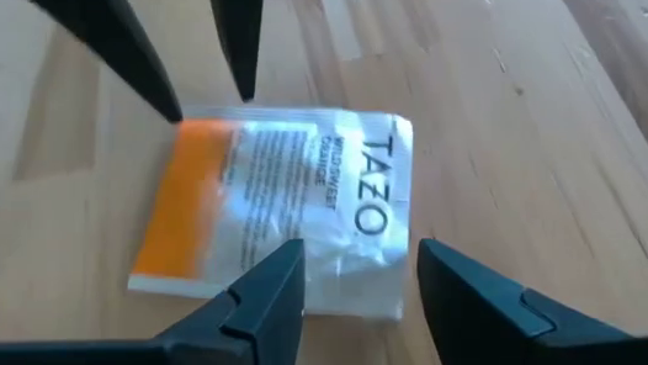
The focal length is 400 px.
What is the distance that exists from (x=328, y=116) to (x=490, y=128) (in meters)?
0.05

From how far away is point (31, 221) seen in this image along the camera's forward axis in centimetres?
13.8

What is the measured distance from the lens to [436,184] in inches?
4.96

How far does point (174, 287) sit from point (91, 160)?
61mm

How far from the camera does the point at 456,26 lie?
149mm

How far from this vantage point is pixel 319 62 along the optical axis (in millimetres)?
150

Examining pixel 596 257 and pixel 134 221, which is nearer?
pixel 596 257

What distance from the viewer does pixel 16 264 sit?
0.434 feet

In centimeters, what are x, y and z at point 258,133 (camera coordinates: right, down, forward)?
(-2.2, -1.6, 13.5)

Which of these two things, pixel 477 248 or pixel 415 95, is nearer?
pixel 477 248

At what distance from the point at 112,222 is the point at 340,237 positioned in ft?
0.26

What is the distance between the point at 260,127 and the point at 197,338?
0.09 m

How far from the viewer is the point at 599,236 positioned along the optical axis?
0.11 m

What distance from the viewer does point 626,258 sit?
0.11 m

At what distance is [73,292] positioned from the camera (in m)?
0.13

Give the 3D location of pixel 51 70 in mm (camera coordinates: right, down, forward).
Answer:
(-112, -46, 164)

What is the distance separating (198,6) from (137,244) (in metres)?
0.10

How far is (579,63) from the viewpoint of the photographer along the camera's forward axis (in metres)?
0.14

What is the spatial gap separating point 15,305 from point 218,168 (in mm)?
77

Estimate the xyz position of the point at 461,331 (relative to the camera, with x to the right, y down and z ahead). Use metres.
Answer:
(0.028, 0.030, 0.079)
